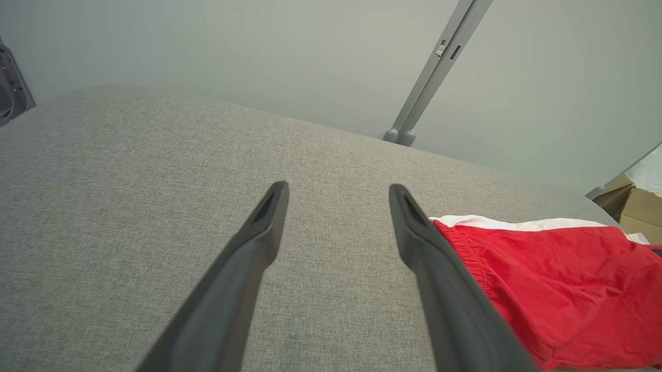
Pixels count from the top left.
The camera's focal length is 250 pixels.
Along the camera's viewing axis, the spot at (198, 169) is 25.0 cm out.
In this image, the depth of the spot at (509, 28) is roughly 52.6 cm.
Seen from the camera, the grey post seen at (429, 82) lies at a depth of 60.4 cm.
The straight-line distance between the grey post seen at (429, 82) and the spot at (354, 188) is 44.4 cm.
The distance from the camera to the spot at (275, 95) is 59.7 cm.
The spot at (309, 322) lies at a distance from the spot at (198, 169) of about 17.5 cm.
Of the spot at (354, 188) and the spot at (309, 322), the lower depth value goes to the spot at (309, 322).
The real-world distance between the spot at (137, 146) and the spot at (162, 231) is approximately 11.0 cm.
